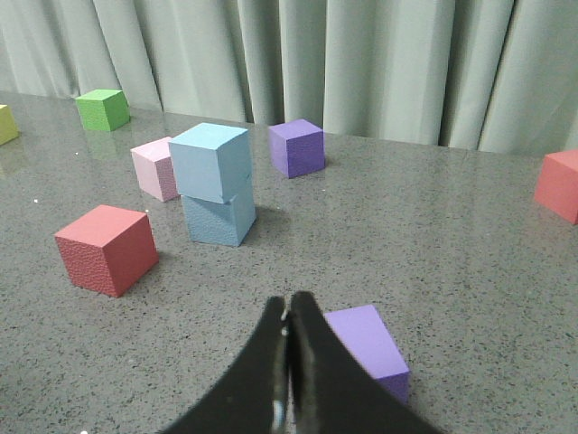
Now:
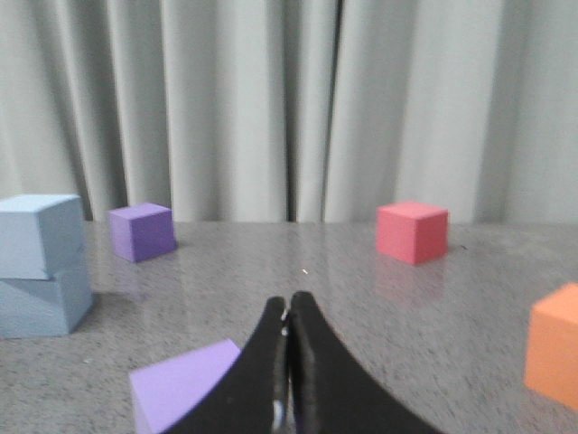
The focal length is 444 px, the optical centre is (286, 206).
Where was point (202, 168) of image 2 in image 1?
[357, 81]
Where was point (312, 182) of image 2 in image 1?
[473, 106]
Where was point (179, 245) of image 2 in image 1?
[328, 163]
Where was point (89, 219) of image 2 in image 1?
[250, 121]
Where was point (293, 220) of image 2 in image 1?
[445, 141]
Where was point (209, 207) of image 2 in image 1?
[358, 120]
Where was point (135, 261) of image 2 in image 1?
[290, 177]
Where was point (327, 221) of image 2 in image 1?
[483, 149]
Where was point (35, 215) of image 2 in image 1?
[215, 152]
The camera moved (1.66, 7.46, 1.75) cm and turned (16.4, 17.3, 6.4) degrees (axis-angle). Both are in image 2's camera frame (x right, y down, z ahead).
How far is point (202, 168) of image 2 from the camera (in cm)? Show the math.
In image 1: (357, 81)
Lens distortion: small
Corrected for the turn = (357, 81) rotated by (-16.4, -17.3, -6.4) degrees = (214, 212)
Parallax in y = 212 − 168 = 44 px
Pixels from centre = 212 − 206 = 6 px
Depth = (focal length × move down − pixels from centre × move ahead) / parallax = (444 × 7.46 − 6 × 1.75) / 44 = (3312.24 − 10.5) / 44 = 3301.74 / 44 = 75.0 cm
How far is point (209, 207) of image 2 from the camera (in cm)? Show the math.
In image 1: (358, 120)
Lens distortion: small
Corrected for the turn = (358, 120) rotated by (-16.4, -17.3, -6.4) degrees = (219, 249)
Parallax in y = 249 − 207 = 42 px
Pixels from centre = 249 − 206 = 43 px
Depth = (focal length × move down − pixels from centre × move ahead) / parallax = (444 × 7.46 − 43 × 1.75) / 42 = (3312.24 − 75.25) / 42 = 3236.99 / 42 = 77.1 cm
